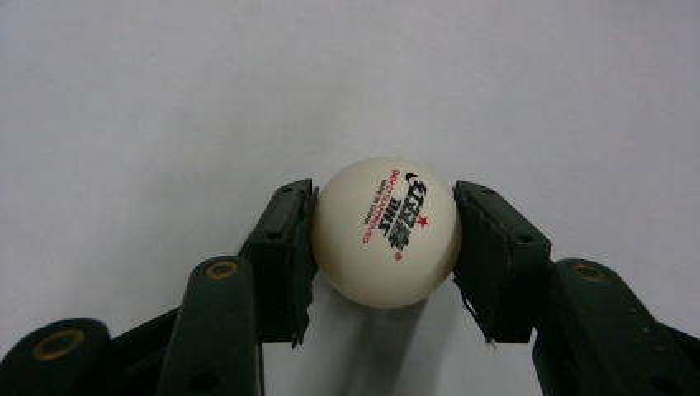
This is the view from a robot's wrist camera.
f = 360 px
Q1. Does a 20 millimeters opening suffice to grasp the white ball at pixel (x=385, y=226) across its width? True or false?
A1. False.

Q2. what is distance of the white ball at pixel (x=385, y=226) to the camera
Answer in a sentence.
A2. The z-distance from the camera to the white ball at pixel (x=385, y=226) is 7.0 centimeters.

